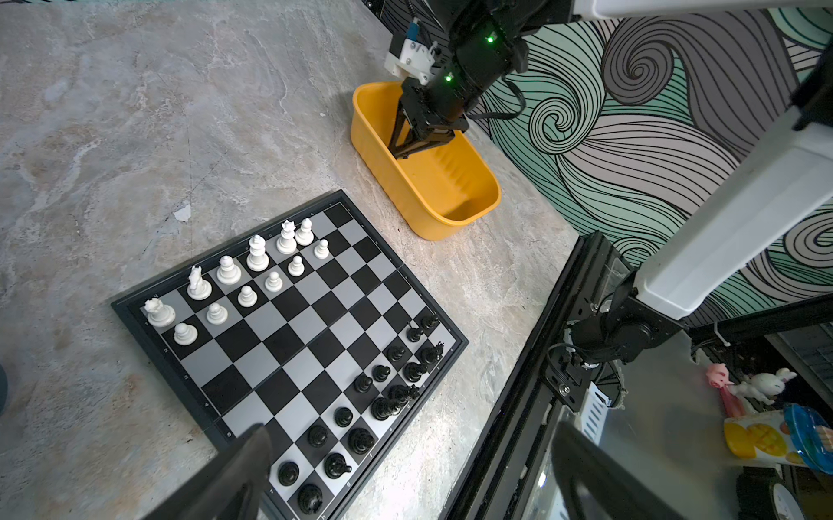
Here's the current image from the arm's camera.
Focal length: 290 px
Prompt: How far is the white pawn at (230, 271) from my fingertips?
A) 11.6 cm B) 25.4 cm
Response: B) 25.4 cm

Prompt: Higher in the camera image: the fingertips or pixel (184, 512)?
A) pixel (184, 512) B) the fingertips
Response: B) the fingertips

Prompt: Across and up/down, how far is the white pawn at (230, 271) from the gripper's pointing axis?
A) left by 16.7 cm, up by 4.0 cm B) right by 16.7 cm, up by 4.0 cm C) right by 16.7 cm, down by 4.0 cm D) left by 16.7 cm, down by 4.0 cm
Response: D) left by 16.7 cm, down by 4.0 cm

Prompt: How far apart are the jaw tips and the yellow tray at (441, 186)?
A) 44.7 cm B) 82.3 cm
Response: A) 44.7 cm

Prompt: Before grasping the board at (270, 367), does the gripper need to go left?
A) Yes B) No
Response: A) Yes

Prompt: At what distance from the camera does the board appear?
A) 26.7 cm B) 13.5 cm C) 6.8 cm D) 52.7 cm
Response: A) 26.7 cm

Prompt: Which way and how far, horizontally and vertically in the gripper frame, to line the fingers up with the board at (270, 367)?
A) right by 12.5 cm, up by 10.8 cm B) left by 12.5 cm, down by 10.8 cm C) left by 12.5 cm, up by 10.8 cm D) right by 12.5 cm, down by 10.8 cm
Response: B) left by 12.5 cm, down by 10.8 cm

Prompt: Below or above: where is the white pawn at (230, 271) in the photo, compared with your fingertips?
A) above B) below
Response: A) above

